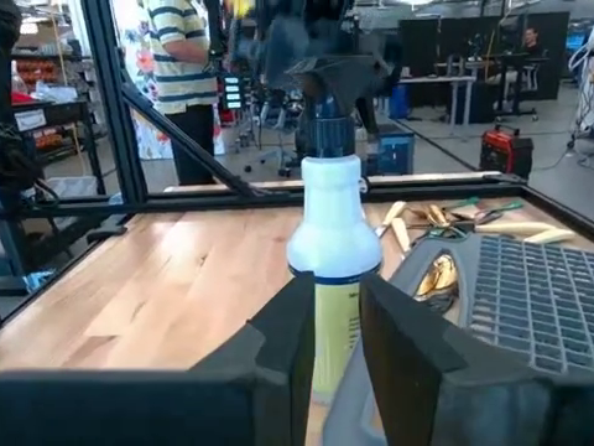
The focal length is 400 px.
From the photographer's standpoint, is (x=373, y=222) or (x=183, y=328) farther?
(x=373, y=222)

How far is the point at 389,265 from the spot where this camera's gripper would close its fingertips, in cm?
41.7

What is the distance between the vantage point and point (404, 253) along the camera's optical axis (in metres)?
0.54

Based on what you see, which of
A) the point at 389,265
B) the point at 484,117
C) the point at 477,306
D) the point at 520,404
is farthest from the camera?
the point at 484,117

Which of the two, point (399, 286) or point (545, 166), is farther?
point (545, 166)

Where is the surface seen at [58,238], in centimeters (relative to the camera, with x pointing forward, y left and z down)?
(204.3, 120.9, 7.8)

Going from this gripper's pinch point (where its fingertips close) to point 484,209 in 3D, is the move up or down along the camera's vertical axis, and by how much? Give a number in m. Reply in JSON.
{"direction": "up", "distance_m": 0.040}

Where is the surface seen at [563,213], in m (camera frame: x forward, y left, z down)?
(0.612, -0.412, -0.014)

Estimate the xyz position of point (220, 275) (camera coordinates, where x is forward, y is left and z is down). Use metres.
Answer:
(0.512, 0.096, 0.067)

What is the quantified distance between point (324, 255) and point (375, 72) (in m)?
0.15

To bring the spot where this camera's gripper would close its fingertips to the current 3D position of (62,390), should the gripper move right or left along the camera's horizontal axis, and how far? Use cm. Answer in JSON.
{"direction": "left", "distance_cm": 3.2}

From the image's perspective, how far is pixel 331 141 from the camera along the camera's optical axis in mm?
258

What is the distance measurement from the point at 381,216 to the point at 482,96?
16.397ft

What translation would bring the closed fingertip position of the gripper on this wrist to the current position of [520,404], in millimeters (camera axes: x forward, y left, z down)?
(-68, -11, 1)

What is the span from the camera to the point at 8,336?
41.5 cm

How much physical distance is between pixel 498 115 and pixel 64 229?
4880 millimetres

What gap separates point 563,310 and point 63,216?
817 millimetres

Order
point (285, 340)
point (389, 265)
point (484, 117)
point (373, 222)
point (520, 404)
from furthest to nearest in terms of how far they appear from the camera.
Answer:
point (484, 117), point (373, 222), point (389, 265), point (285, 340), point (520, 404)

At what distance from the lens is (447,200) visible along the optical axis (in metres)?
0.73

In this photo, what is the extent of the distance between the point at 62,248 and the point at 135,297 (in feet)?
6.15

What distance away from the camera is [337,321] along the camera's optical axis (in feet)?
0.92

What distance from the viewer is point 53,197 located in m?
0.83

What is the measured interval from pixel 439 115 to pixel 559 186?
2.30 metres

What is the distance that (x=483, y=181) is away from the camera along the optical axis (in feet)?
2.55

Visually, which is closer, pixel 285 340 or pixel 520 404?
pixel 520 404

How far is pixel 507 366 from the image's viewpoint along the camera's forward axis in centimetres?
6.0

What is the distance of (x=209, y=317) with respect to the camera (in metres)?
0.43
